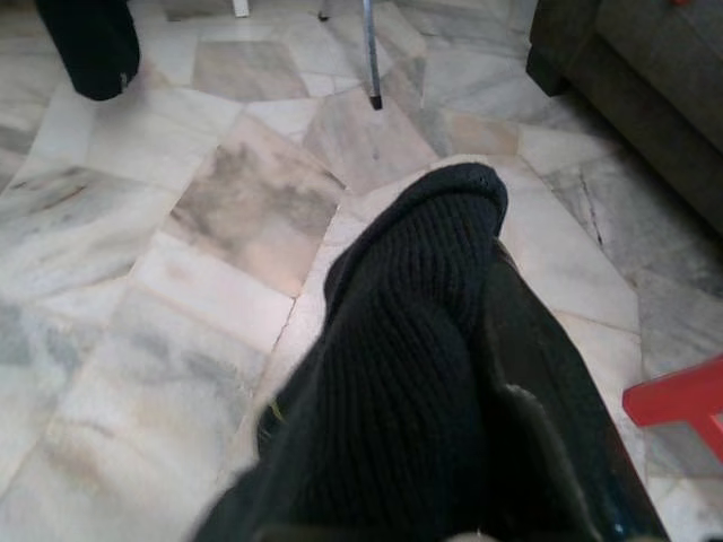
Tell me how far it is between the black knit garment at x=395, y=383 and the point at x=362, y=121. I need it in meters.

Somewhere around 1.060 meters.

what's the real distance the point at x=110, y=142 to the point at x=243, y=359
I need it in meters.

Around 0.568 meters.

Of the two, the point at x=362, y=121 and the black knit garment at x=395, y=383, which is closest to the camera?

Going with the black knit garment at x=395, y=383.

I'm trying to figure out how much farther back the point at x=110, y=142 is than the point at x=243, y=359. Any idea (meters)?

That's about 0.200 meters.

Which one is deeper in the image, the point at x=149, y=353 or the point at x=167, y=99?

The point at x=167, y=99 sits farther back.

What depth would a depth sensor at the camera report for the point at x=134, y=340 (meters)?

I'd estimate 0.748 meters.

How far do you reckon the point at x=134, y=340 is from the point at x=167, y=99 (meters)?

roughly 0.576 meters

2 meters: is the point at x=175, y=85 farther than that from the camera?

nope

